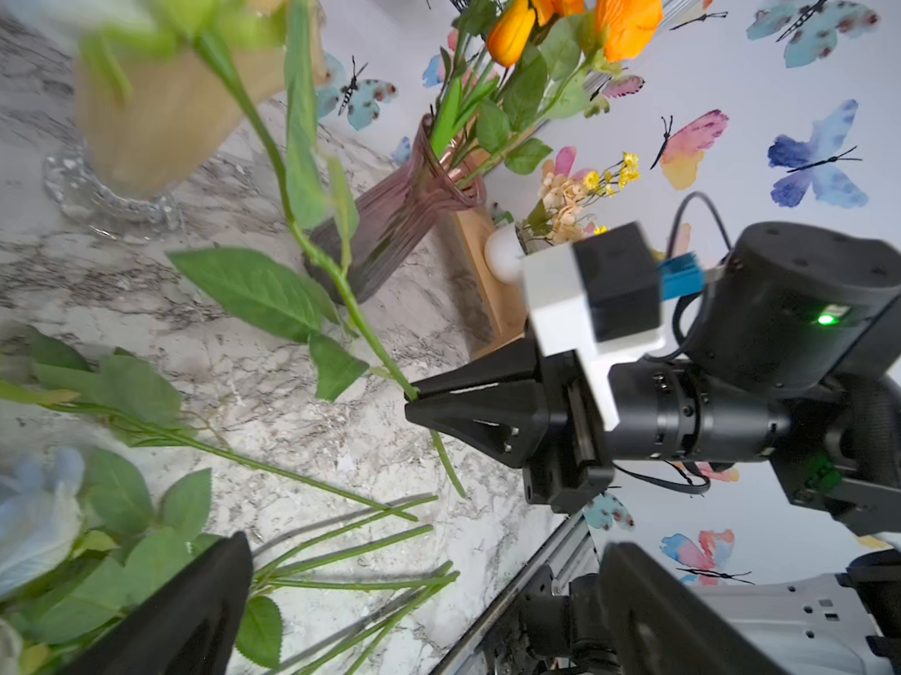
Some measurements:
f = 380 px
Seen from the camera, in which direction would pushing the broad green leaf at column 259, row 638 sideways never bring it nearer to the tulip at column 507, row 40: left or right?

left

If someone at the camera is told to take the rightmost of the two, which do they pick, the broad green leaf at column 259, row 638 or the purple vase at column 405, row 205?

the purple vase

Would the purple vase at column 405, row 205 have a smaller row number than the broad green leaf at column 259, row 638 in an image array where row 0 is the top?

yes

